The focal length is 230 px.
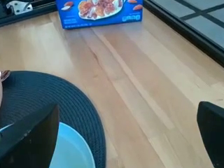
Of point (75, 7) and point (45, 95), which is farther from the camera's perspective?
point (75, 7)

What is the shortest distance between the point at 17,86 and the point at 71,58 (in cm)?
12.4

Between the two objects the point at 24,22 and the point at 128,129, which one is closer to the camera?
the point at 128,129

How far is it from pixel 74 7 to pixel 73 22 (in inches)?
1.51

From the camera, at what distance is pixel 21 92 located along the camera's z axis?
0.414 meters

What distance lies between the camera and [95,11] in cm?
53.4

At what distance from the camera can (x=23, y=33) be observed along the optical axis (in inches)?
22.72

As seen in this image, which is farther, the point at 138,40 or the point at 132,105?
the point at 138,40

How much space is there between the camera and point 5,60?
49.8 cm

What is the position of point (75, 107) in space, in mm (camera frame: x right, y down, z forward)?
(-61, 38, 375)

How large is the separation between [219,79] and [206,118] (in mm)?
333

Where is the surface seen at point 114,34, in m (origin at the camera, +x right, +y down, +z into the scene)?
(0.005, -0.115, 0.531)

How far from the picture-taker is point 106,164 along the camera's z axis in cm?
30.3

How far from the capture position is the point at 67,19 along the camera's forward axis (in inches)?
21.31

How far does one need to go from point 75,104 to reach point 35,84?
0.101m

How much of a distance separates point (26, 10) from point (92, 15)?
22.2 centimetres

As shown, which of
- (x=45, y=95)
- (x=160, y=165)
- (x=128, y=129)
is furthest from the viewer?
(x=45, y=95)

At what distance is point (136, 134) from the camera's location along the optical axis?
0.333m

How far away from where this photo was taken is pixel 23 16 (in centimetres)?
63.1

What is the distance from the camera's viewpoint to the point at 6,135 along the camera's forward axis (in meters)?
0.071

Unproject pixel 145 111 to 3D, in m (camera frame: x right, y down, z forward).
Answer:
(0.053, 0.043, 0.361)

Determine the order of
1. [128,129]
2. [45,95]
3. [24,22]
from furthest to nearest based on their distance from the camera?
[24,22] → [45,95] → [128,129]

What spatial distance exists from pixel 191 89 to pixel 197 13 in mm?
2137
